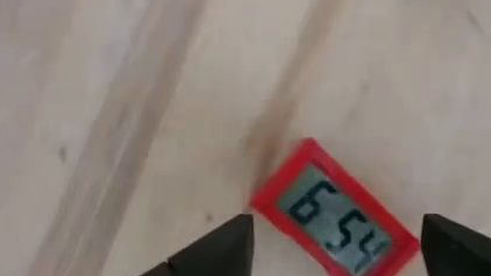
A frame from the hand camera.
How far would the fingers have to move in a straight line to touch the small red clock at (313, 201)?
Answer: 22 mm.
